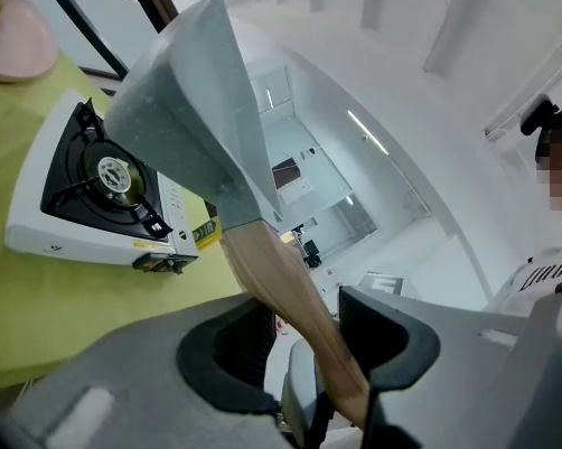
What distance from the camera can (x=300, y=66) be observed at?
5.965ft

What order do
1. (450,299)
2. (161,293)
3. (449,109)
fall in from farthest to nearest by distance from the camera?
(449,109)
(450,299)
(161,293)

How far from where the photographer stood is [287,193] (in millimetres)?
3404

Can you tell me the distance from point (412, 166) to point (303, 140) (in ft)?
9.28

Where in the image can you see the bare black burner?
(111, 174)

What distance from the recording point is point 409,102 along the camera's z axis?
1.23 metres

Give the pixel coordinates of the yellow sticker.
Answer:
(139, 244)

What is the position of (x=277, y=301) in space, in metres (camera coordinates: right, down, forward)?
(-0.003, 0.040, 0.084)

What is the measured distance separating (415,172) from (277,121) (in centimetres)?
360.6

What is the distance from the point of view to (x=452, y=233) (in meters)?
1.05

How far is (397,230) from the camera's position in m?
2.82

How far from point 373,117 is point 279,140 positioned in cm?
271.8

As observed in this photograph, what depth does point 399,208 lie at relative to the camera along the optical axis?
287.5cm

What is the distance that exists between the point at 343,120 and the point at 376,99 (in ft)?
7.67

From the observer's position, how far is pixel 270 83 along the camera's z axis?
111.78 inches

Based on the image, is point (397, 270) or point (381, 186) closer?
point (397, 270)

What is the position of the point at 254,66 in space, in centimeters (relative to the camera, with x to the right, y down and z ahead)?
(-55.2, -272.7, 225.2)

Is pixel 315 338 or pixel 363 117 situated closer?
pixel 315 338

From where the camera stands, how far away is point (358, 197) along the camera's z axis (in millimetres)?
3072
